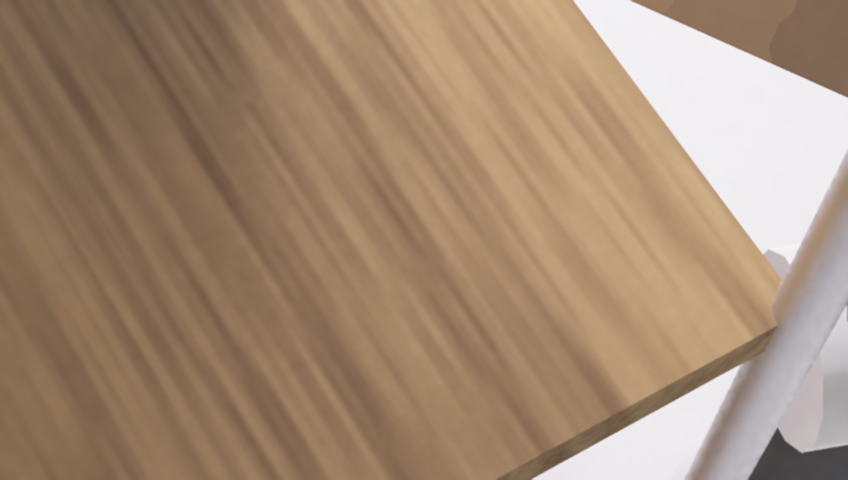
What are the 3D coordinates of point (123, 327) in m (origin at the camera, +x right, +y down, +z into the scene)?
(-0.071, 0.021, 0.496)

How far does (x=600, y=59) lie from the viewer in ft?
1.779

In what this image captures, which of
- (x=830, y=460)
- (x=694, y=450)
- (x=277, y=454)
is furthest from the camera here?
(x=694, y=450)

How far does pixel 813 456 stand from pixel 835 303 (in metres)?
0.175

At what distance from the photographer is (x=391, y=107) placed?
1.740ft

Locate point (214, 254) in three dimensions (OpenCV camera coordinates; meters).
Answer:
(-0.051, 0.004, 0.507)

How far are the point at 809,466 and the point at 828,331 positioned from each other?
0.540 ft

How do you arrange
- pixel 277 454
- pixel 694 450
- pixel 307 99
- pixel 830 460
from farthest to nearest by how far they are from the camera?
pixel 694 450 > pixel 830 460 > pixel 307 99 > pixel 277 454

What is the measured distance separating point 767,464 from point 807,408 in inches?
3.25

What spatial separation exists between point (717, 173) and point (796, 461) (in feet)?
0.762

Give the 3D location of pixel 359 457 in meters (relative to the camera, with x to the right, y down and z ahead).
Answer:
(-0.015, 0.050, 0.485)

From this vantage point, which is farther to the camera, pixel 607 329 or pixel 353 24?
pixel 353 24

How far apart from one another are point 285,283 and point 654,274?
91 mm

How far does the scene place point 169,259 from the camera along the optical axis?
1.658 ft

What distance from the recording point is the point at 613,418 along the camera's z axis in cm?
49.7

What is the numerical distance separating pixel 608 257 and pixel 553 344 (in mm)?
28

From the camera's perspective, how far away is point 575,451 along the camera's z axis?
502mm

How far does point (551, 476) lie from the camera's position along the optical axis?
2.639ft

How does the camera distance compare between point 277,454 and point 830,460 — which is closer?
point 277,454

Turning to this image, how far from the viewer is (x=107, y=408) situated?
0.486m

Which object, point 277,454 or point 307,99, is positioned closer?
point 277,454

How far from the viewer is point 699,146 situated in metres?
0.881

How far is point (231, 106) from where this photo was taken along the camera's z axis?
0.527 m
